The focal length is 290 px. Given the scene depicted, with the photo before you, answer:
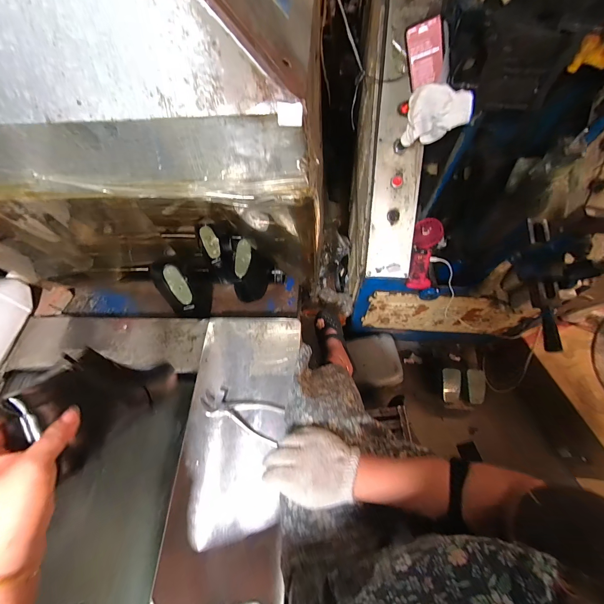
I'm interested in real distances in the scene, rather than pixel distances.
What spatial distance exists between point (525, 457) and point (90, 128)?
5.495 ft

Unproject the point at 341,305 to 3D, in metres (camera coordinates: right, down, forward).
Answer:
(0.159, 0.013, 1.154)

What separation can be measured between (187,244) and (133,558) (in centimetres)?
78.5

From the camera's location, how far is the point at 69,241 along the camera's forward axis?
0.645 m

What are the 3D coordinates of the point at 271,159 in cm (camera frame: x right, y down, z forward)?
(-4.6, -21.2, 43.0)

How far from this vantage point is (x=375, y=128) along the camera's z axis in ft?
2.605

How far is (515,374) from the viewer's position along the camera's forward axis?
1396mm

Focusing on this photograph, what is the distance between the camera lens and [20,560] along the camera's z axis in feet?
0.841

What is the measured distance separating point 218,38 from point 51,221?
52.1 centimetres

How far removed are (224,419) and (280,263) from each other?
397 millimetres

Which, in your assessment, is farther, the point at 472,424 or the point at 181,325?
the point at 472,424

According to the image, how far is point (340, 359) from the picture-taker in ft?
2.729

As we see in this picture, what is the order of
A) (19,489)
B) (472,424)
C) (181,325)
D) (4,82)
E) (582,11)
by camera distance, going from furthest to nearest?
1. (472,424)
2. (181,325)
3. (582,11)
4. (4,82)
5. (19,489)

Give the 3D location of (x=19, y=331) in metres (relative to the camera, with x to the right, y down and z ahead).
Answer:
(-0.707, 0.072, 0.723)

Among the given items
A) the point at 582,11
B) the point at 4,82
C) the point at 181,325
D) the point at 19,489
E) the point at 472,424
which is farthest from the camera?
the point at 472,424

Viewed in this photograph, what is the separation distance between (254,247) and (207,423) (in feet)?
1.339

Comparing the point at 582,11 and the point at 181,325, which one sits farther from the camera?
the point at 181,325

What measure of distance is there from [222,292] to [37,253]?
1.362ft

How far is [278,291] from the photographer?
0.818 meters

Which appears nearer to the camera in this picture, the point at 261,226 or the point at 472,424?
the point at 261,226

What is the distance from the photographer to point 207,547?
1.631ft

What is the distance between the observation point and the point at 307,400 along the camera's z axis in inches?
19.74

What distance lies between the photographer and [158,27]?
12.26 inches
